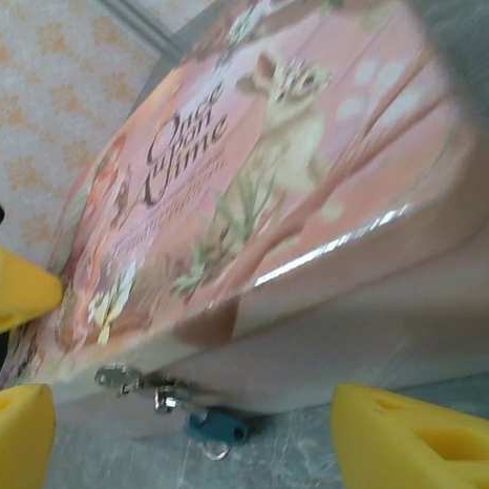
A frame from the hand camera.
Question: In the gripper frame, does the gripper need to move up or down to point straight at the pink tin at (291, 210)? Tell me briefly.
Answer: You'd move up.

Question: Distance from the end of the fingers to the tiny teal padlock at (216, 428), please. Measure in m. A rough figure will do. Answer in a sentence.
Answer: Measured from the fingertips, the tiny teal padlock at (216, 428) is 0.09 metres away.

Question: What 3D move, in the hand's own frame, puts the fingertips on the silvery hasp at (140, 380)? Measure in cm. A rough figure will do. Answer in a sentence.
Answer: It's 2 centimetres left, 3 centimetres down and 4 centimetres forward in the gripper's frame.

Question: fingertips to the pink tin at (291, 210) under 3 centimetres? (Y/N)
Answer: N

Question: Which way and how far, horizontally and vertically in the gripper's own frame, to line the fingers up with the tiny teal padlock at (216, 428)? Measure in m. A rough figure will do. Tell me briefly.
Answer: The gripper should go 0.01 metres right and 0.07 metres down.

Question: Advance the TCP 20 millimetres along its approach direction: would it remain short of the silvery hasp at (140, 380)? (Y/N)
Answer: Y

